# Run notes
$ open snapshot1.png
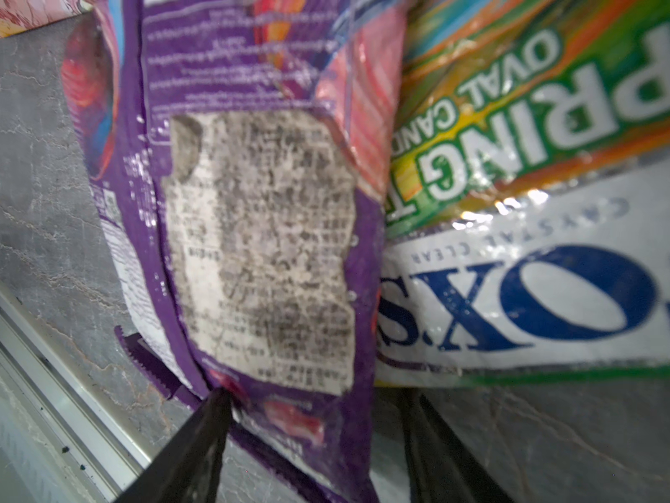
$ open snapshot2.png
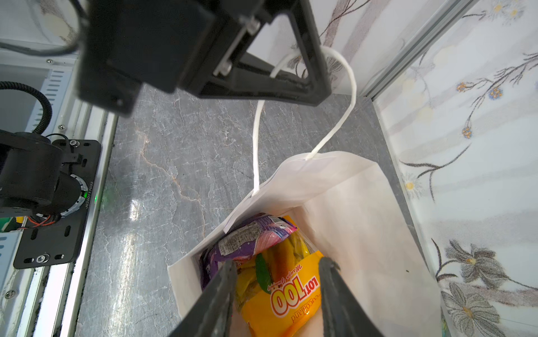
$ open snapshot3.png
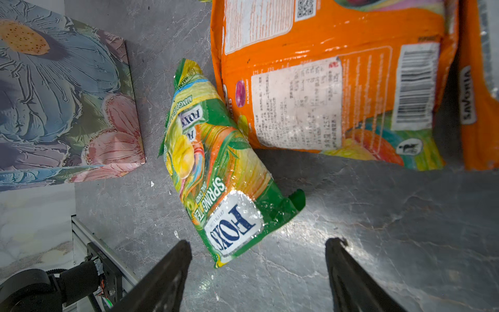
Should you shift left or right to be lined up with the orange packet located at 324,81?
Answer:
Right
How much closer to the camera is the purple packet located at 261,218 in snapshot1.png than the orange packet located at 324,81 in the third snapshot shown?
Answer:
36mm
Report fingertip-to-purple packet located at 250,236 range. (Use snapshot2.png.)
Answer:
168mm
